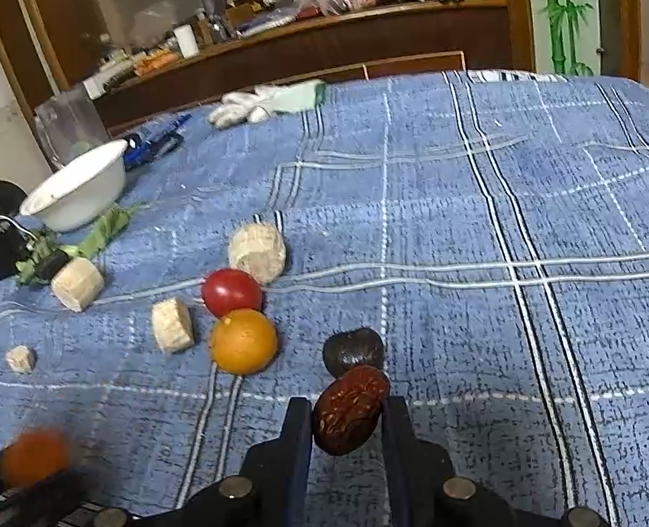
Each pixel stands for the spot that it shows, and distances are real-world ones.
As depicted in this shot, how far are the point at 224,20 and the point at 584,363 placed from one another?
3.500 ft

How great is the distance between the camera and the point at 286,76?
815 mm

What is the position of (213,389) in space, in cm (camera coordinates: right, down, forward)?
(-5.5, 6.1, 19.0)

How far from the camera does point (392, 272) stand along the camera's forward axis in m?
0.223

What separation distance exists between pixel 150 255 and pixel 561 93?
0.410 meters

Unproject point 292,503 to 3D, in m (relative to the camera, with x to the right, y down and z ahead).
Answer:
(-0.007, 0.047, 0.072)

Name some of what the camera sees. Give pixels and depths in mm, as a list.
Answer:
- red tomato-like fruit (231, 292): 207 mm
- wrinkled red date (350, 410): 112 mm
- blue checked tablecloth (584, 241): 205 mm
- dark round fruit (352, 349): 167 mm

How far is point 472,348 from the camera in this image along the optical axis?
171mm

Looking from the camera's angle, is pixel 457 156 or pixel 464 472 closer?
pixel 464 472

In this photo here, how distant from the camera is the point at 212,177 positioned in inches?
15.52

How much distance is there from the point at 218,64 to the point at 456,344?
2.826 feet

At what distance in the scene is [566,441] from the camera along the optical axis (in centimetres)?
12.4

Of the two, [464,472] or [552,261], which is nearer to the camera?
[464,472]

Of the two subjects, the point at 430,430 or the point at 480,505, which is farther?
the point at 430,430

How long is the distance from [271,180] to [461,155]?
0.517 feet

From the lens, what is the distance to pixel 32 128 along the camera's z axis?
1.134 meters

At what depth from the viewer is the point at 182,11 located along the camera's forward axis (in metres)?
0.964

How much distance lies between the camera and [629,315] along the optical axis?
0.519 feet
